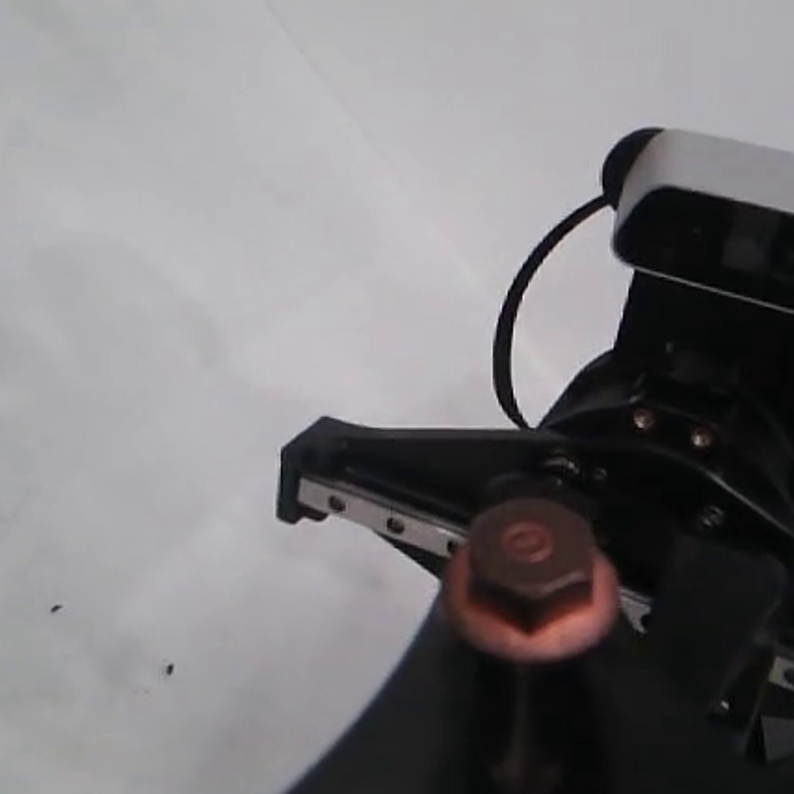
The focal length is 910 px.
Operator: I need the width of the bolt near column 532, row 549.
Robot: 12 millimeters
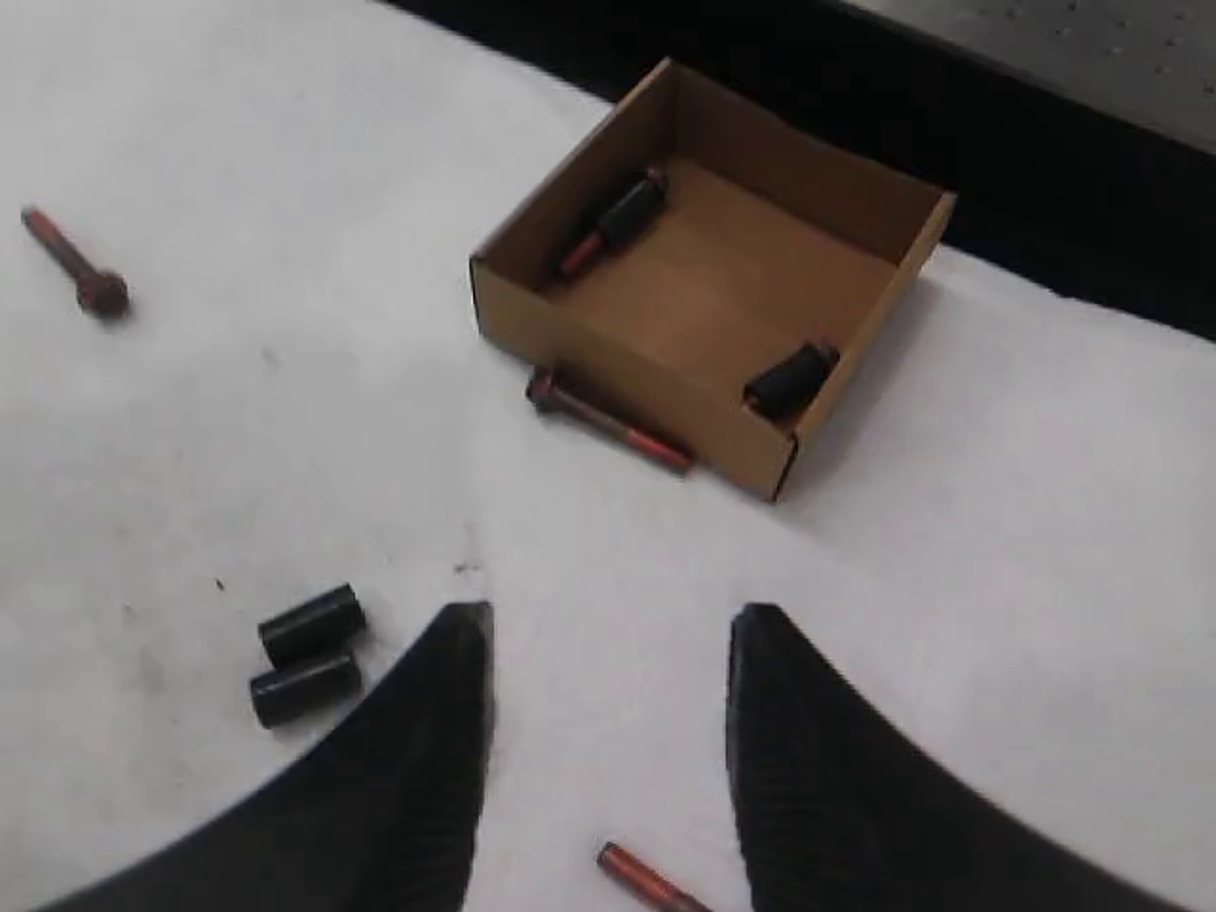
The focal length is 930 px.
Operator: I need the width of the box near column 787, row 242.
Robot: 151 millimeters
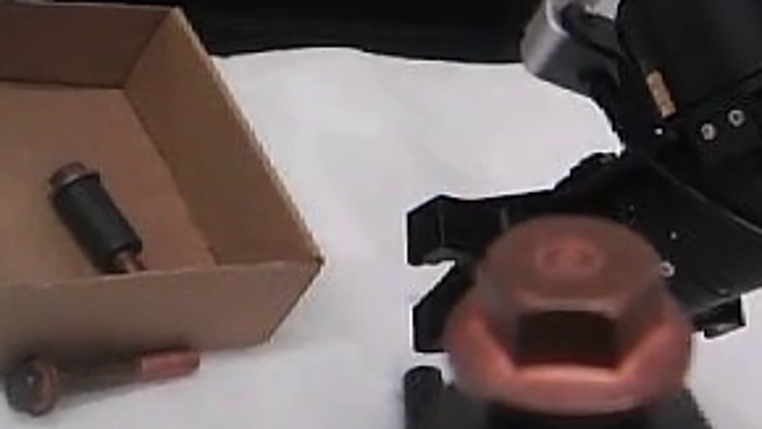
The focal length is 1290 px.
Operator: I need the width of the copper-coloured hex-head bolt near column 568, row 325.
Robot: 18 millimeters
